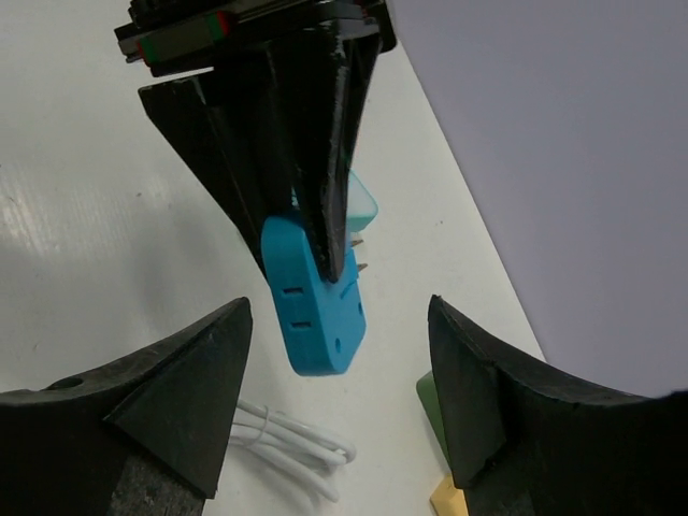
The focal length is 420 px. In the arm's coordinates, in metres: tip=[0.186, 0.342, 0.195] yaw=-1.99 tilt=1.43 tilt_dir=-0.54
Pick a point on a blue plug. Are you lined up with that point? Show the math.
Blue plug: at (320, 316)
Spot straight below the gripper: (328, 312)
Error right in the picture ≈ -0.004 m
Error up in the picture ≈ -0.003 m
Picture right, in the arm's axes = (cos(yaw), sin(yaw)) = (cos(-1.99), sin(-1.99)) = (-0.407, -0.913)
Picture up, in the arm's axes = (-sin(yaw), cos(yaw)) = (0.913, -0.407)
Move = error right * picture right + error up * picture up = -0.004 * (-0.407, -0.913) + (-0.003) * (0.913, -0.407) = (-0.001, 0.005) m
New position = tip + move = (0.186, 0.342) + (-0.001, 0.005) = (0.185, 0.347) m
Length of the move = sqrt((-0.001)^2 + 0.005^2) = 0.005 m
Lined up (within 0.02 m)? 0.005 < 0.02, so yes
